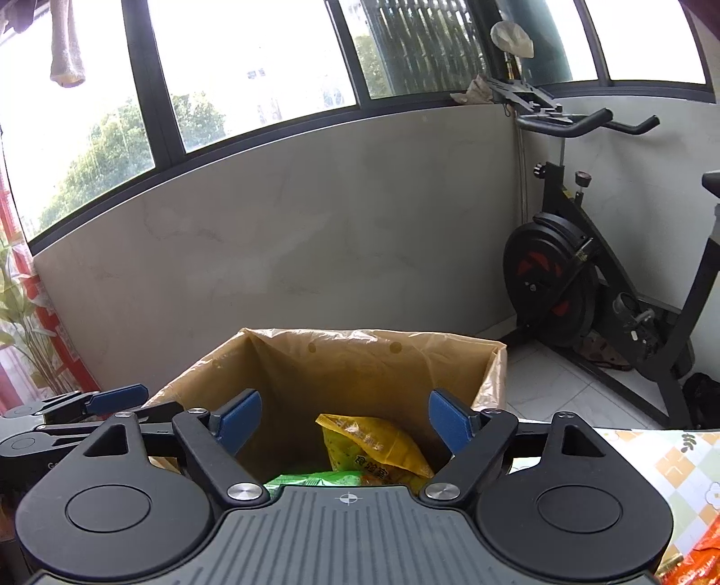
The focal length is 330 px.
From where this photo was taken, how far away is the surface at <582, 521>?
(A) 2.8 inches (B) 1.6 inches
=> B
Would you say the surface at <219, 218> sits under 80 inches away from the camera?
(A) Yes (B) No
=> A
closer one? the surface at <438, 487> / the surface at <376, 235>
(A) the surface at <438, 487> (B) the surface at <376, 235>
=> A
What's the z-distance of the surface at <179, 306> from the camera?
(A) 40.8 inches (B) 172.8 inches (C) 66.0 inches (D) 106.8 inches
=> A
